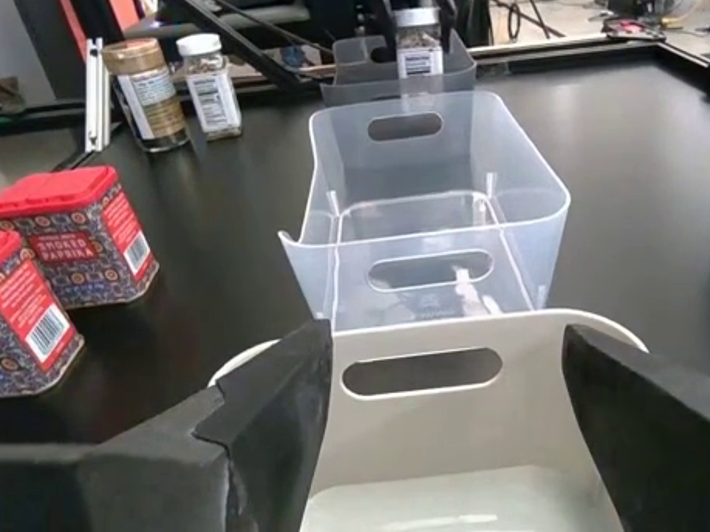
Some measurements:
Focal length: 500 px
Drag the red-lidded spice tin at 65,208 horizontally toward the nearest side edge of the frame. Which of its sides is at the back, right or left? -> Right.
After flipping this image so left swaps with right, is the red-lidded spice tin at 65,208 on the left or right? -> Right.
